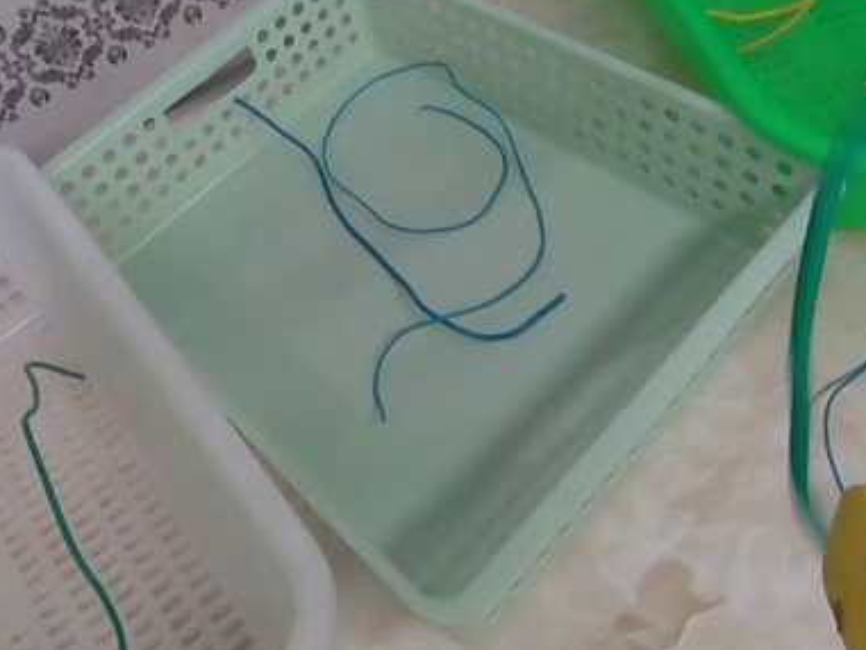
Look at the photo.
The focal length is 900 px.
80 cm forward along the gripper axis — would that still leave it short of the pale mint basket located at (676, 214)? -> no
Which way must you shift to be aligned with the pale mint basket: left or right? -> right
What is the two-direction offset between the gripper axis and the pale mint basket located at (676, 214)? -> right by 15.5 cm, down by 14.3 cm
